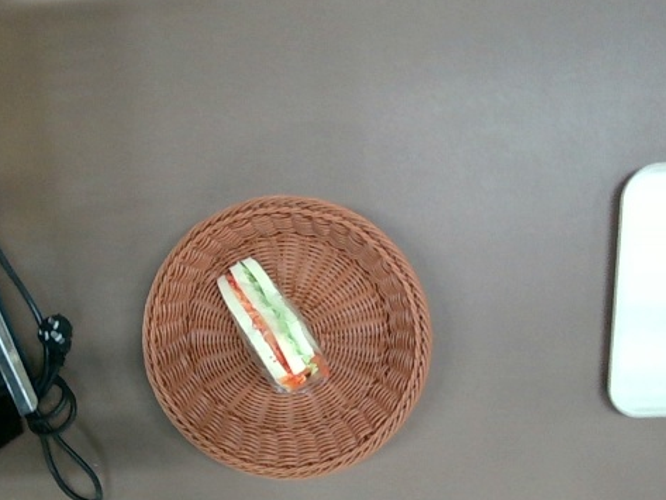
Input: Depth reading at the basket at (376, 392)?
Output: approx. 59.0 centimeters
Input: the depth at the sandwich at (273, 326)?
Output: approx. 51.4 centimeters
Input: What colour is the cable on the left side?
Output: The cable is black.
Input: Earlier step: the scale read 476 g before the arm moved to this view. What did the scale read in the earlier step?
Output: 476 g
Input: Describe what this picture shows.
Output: Seen from above, a sandwich lies in a round woven basket, with a black cable and plug at the left and part of a white object with rounded corners at the right.
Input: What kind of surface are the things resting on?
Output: They are on a plain, flat grey-brown surface.
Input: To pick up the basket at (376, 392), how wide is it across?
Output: approx. 29.4 centimeters
